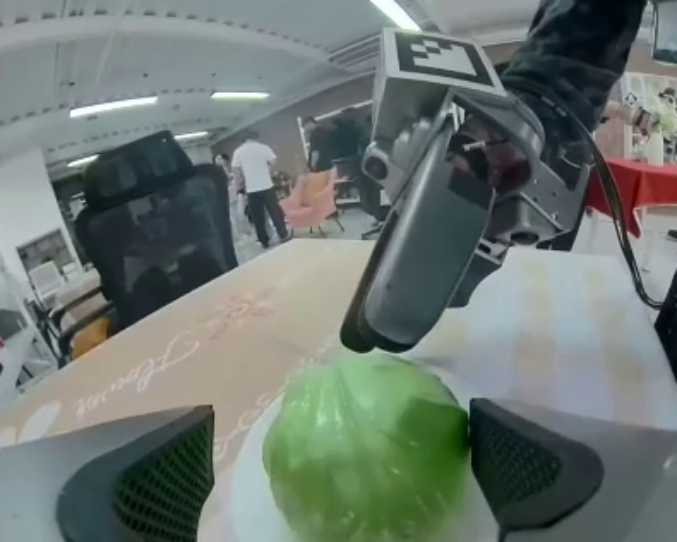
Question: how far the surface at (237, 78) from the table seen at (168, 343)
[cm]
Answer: Around 480.8 cm.

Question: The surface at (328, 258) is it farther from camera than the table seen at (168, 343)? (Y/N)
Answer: Y.

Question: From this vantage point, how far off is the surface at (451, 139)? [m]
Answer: Around 0.108 m.

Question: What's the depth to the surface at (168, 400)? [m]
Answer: Around 0.193 m.

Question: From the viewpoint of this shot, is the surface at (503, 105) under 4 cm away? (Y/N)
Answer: N.

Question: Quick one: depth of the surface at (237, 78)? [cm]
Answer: Around 349.8 cm.

